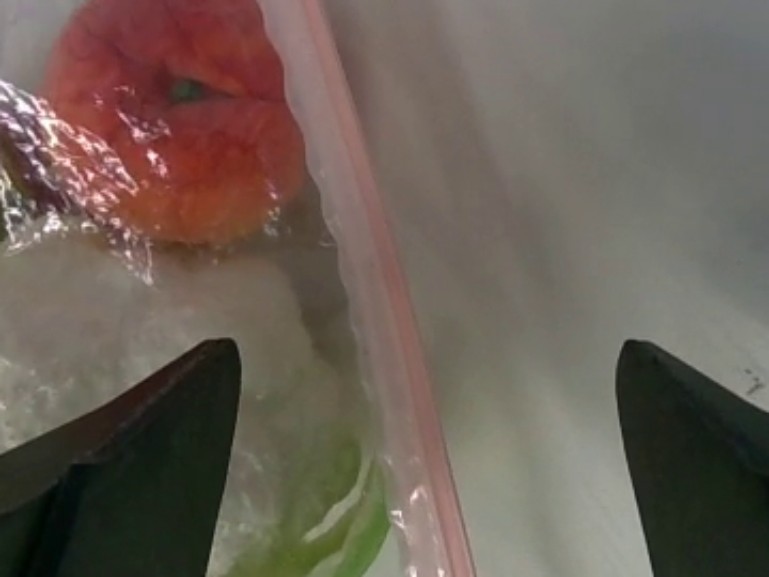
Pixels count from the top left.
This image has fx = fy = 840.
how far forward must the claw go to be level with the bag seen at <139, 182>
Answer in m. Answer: 0.042
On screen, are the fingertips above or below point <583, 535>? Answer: above
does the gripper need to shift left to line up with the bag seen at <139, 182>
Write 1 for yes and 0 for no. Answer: 1
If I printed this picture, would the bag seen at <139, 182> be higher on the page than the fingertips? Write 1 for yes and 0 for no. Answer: 1
